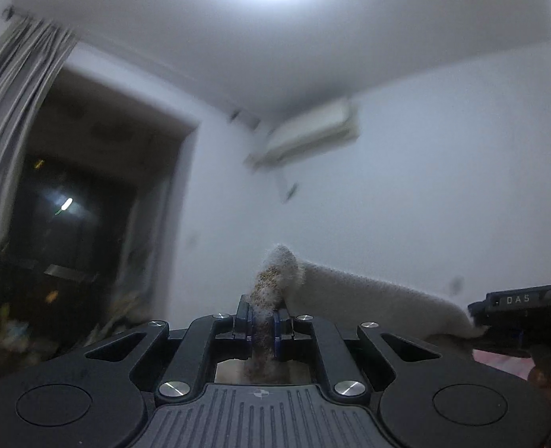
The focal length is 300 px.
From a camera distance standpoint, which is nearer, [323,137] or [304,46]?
[304,46]

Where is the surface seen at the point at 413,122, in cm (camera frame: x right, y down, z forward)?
(89.7, -66.2, 169.2)

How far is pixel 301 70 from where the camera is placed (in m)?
1.86

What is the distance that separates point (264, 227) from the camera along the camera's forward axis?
2.37 meters

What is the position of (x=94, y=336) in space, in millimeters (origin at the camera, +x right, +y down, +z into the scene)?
(-1346, 835, 1779)

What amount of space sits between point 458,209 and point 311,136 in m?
1.17

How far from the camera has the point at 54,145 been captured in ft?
7.62

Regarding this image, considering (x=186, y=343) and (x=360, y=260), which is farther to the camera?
(x=360, y=260)

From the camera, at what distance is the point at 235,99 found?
220.4cm

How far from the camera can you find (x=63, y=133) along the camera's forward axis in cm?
235.1

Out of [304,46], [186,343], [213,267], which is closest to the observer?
[186,343]

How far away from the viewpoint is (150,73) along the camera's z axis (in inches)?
70.71

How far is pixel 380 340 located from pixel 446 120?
190.4cm

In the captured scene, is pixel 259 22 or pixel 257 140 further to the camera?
pixel 257 140

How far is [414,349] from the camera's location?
0.251ft

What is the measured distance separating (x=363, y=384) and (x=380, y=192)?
5.976 ft

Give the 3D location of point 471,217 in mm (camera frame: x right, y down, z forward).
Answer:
(1047, -45, 1325)

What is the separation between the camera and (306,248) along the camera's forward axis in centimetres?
204.0

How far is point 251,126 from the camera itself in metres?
2.46

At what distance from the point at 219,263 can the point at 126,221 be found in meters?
1.80

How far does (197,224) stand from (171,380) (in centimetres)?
201.5

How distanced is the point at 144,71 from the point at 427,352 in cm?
225.6

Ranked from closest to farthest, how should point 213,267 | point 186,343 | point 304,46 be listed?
point 186,343 < point 304,46 < point 213,267
